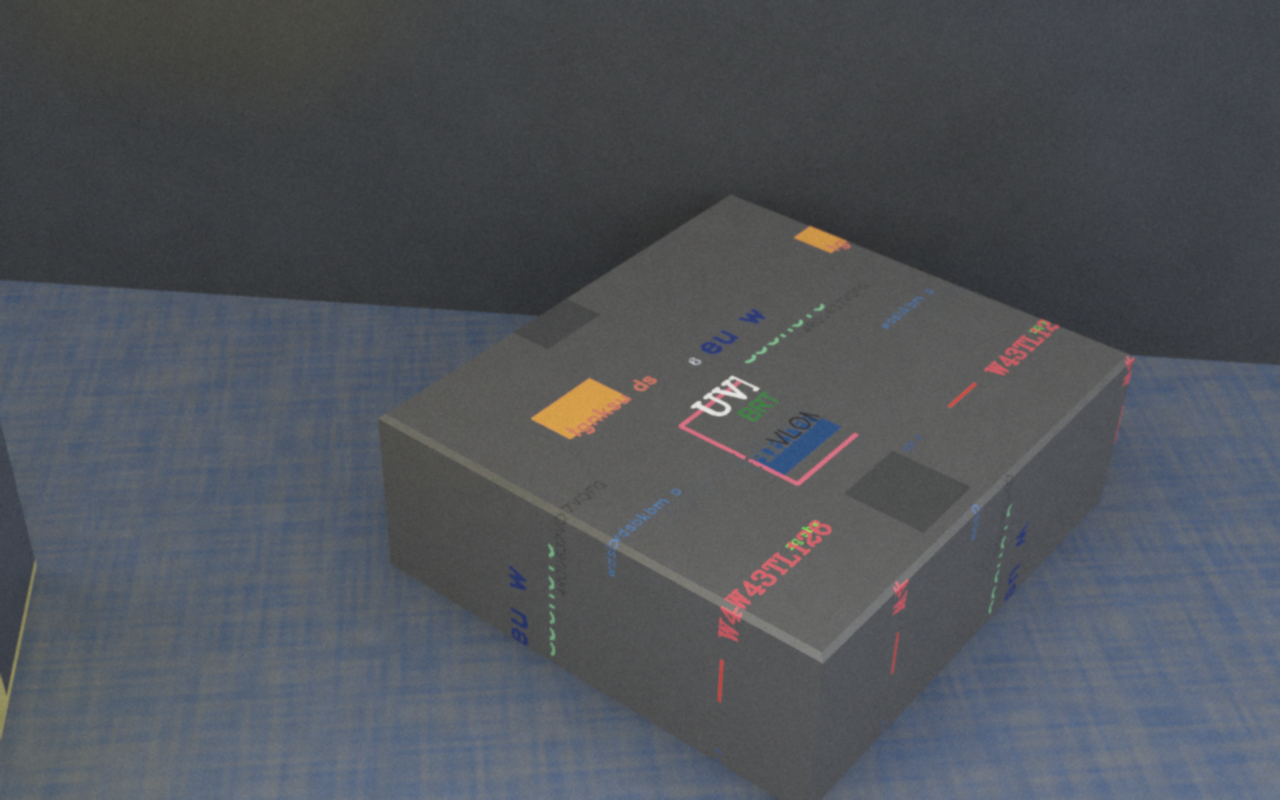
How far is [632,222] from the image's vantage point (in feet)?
1.018

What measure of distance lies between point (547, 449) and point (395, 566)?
3.8 centimetres

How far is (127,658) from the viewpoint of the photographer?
0.250 m

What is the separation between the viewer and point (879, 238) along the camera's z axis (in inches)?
12.11

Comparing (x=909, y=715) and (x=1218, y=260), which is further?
(x=1218, y=260)

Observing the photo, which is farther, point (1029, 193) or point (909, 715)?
point (1029, 193)

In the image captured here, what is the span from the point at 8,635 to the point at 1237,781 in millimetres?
172

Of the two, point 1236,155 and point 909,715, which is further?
point 1236,155

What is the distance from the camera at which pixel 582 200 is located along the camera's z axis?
1.013 ft

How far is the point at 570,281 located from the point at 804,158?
1.96 inches

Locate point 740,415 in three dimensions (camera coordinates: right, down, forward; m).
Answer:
(0.015, 0.002, 0.251)

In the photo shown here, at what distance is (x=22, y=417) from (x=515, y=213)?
0.092m

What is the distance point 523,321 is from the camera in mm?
323

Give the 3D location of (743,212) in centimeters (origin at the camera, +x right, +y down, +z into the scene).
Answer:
(1.8, -3.2, 29.8)

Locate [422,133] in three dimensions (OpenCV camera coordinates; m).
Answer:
(-0.038, -0.047, 0.304)

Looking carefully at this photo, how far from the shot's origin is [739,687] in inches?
8.83

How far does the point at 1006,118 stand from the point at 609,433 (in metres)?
0.096

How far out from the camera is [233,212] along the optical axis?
0.317 metres

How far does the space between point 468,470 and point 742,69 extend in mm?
92

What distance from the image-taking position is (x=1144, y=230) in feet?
0.991

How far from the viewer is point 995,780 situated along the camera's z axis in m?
0.234
